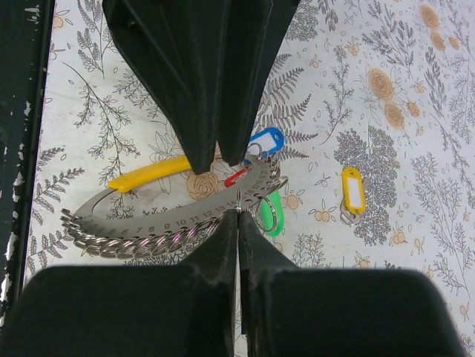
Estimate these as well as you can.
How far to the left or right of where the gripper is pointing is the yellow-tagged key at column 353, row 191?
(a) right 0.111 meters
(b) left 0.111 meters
a
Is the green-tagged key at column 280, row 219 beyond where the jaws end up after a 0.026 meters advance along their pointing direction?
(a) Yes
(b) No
a
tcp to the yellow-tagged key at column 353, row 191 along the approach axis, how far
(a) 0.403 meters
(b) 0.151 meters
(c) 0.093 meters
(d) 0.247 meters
c
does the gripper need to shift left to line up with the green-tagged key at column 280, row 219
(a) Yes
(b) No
b
